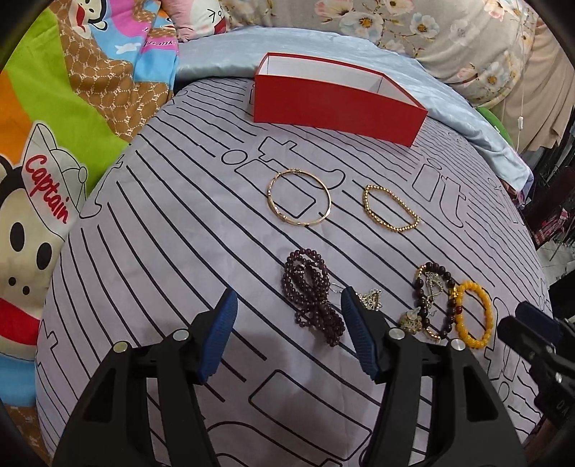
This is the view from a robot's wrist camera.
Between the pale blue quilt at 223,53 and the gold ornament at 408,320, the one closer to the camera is the gold ornament.
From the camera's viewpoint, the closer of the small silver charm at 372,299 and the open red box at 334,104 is the small silver charm.
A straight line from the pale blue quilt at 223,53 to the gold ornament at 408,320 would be 589 mm long.
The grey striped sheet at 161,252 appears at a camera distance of 143 mm.
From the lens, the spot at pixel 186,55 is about 363 mm away.
